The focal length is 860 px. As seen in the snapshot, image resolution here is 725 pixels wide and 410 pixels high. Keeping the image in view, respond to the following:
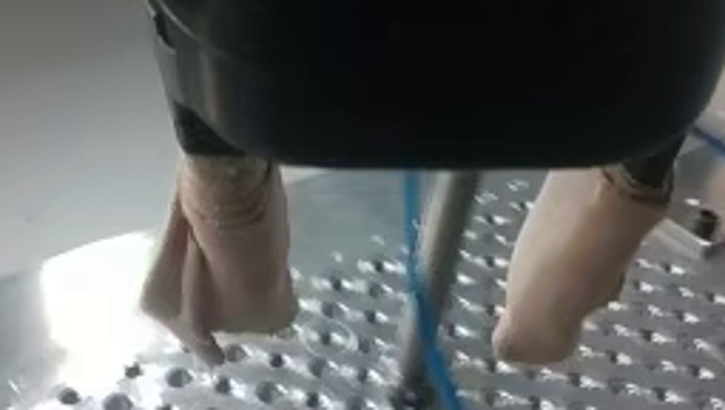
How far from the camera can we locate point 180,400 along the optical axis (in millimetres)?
258

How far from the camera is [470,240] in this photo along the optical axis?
34.1cm

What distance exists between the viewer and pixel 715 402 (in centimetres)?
28.7

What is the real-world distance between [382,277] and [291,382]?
0.06 metres

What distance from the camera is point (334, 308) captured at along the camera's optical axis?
30.0 cm

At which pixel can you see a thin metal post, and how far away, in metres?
(439,254), 0.239 metres

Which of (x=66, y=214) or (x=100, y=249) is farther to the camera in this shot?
(x=66, y=214)

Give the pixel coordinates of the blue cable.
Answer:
[447,397]

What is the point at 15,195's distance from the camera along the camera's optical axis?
1.41 metres

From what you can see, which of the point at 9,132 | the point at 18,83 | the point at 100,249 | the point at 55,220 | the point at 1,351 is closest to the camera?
the point at 1,351

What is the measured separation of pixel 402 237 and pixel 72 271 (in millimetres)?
123

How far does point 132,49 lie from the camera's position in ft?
6.10

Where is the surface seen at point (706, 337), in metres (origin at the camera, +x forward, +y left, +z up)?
(0.311, -0.124, -0.048)

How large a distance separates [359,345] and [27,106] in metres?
1.50

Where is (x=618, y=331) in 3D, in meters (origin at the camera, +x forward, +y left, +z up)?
(0.310, -0.092, -0.046)

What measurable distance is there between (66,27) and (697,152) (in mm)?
1733

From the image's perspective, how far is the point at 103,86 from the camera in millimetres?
1720

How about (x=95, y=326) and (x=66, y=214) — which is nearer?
(x=95, y=326)

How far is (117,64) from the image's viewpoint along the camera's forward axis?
179.7 centimetres
